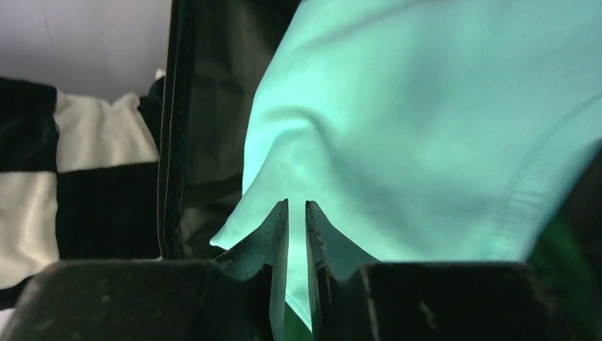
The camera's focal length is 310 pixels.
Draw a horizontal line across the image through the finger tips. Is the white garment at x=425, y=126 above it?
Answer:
yes
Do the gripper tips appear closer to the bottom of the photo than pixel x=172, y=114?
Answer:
yes
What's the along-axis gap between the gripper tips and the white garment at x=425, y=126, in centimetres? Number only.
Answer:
4.5
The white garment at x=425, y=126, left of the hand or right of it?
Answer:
right
